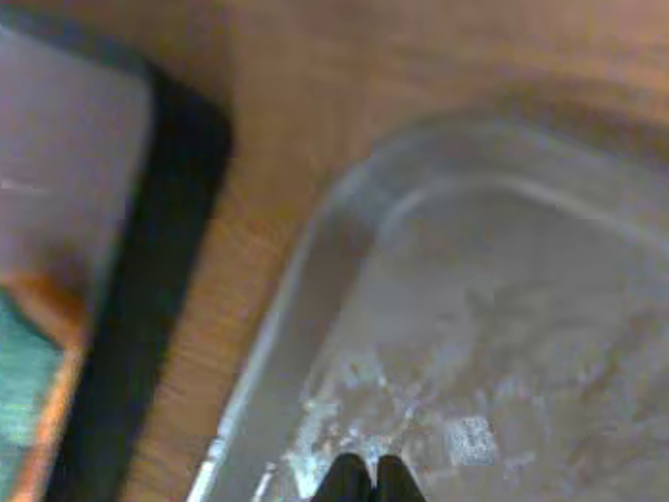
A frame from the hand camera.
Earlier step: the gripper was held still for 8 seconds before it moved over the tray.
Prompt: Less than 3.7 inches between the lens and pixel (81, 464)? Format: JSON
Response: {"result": false}

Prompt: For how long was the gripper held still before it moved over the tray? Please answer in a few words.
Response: For 8 seconds

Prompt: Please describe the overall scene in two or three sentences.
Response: A grey, shallow tray with a rounded corner and a shiny, marked inner surface occupies the right side of the view. On the left is part of a dark-edged object with a greyish interior, along with something green and orange. Both rest on a brown surface, the image is blurry, and two dark gripper tips appear at the bottom edge.

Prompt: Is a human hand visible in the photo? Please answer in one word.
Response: No

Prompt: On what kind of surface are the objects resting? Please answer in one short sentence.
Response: They are resting on a brown surface that looks like wood.

